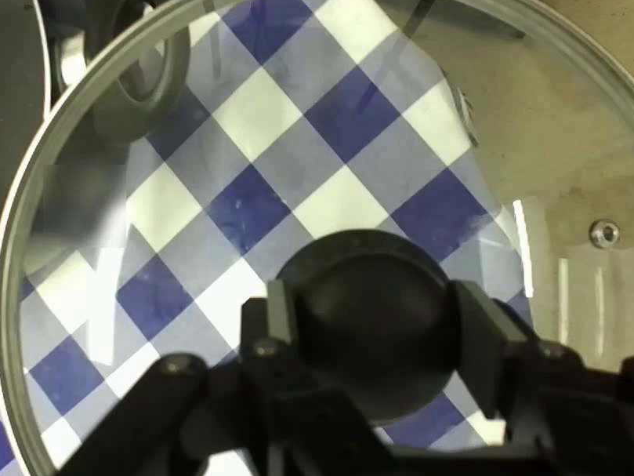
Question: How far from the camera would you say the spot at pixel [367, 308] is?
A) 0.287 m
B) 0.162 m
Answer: B) 0.162 m

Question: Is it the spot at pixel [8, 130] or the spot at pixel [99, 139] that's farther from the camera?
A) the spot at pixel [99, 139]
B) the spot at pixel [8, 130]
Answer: B) the spot at pixel [8, 130]

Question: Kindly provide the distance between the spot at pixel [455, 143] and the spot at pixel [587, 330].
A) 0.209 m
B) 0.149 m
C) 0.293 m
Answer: B) 0.149 m

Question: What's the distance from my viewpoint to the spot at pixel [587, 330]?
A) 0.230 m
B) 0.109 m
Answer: A) 0.230 m

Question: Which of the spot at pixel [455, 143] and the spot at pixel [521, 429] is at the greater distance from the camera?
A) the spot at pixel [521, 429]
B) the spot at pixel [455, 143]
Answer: B) the spot at pixel [455, 143]

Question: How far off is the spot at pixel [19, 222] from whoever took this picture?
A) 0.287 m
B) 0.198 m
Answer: B) 0.198 m

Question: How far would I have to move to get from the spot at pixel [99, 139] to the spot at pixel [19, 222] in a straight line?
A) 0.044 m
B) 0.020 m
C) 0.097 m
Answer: A) 0.044 m

